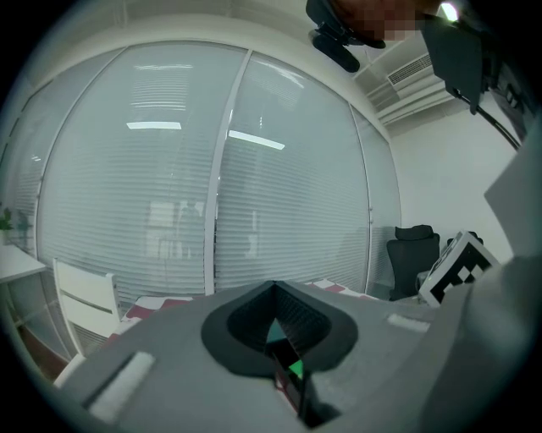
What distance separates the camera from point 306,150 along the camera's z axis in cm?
62.3

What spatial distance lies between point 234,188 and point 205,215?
0.478 ft

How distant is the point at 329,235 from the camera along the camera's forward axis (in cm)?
64.9

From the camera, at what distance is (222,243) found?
43.5 cm

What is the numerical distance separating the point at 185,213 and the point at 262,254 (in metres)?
0.322

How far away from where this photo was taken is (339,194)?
70.2 centimetres

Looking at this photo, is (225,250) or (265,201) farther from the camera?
(265,201)

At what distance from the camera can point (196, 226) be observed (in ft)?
1.313

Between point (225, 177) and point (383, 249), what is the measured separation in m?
1.384

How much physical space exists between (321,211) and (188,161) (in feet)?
2.072

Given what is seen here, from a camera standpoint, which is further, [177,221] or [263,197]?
[263,197]

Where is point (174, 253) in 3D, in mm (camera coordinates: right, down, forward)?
(-329, 123, 361)

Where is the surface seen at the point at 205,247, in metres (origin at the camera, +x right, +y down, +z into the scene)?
(-0.224, 0.103, 0.396)

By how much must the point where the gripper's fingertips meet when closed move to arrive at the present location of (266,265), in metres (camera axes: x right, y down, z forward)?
(-0.030, 0.142, 0.386)

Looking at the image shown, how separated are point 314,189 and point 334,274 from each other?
0.496 metres

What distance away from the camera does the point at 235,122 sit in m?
0.479

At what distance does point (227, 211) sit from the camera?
1.481 ft

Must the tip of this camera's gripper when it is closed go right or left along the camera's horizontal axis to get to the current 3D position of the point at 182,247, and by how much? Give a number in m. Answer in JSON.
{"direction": "left", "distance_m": 0.309}

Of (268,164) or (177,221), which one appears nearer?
(177,221)

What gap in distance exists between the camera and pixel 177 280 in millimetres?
355

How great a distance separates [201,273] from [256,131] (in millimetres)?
626

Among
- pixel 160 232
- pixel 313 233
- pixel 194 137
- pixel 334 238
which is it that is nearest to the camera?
pixel 160 232

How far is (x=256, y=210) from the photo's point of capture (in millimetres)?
497

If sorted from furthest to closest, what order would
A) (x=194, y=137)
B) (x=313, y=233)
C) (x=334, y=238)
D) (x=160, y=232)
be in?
(x=334, y=238) → (x=313, y=233) → (x=194, y=137) → (x=160, y=232)

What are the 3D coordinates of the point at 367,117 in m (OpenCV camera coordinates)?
(1.162, -1.223, 1.100)

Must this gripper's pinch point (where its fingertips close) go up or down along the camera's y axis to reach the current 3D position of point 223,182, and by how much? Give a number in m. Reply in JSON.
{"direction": "up", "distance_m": 0.184}

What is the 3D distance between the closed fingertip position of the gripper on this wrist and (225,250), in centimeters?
37.8
